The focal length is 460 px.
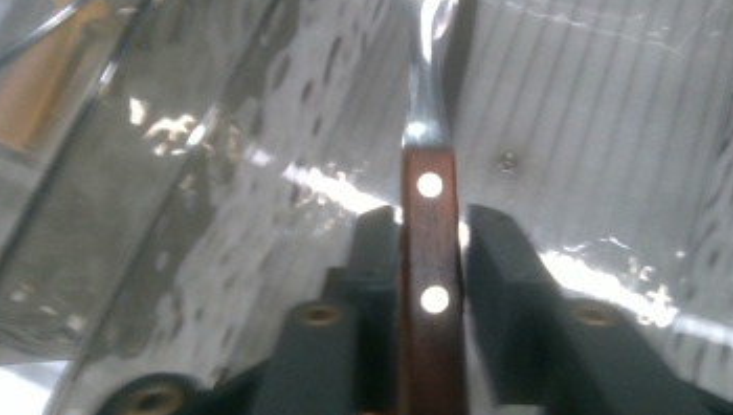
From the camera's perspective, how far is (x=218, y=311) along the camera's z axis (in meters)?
0.156

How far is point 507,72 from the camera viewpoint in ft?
0.629

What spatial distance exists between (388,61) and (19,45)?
0.185 meters

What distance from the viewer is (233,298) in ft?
0.535

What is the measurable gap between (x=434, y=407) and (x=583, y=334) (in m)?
0.034

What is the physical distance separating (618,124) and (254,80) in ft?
0.467

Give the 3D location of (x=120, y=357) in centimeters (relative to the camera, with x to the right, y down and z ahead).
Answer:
(-6.2, 3.8, 11.6)

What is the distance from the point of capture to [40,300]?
129mm

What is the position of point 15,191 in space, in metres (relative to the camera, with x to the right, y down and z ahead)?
(-0.158, -0.007, 0.212)

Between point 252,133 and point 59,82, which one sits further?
point 59,82

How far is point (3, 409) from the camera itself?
0.613 ft

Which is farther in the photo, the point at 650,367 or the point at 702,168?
the point at 702,168

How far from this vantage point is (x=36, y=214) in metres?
0.120

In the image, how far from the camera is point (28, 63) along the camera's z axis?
21.0 cm

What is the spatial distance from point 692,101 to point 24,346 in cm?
24.6

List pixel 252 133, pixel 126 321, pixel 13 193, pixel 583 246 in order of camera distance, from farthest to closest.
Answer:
pixel 13 193 > pixel 583 246 > pixel 252 133 > pixel 126 321

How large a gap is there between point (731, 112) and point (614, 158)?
48mm

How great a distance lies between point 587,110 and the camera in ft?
0.599

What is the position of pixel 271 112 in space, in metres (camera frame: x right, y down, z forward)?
(-0.030, -0.030, 0.145)

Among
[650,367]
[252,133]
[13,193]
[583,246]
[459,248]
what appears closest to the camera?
[650,367]

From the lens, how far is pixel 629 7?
0.632 ft

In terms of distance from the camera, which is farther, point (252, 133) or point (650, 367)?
point (252, 133)

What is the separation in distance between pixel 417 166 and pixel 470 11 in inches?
5.80
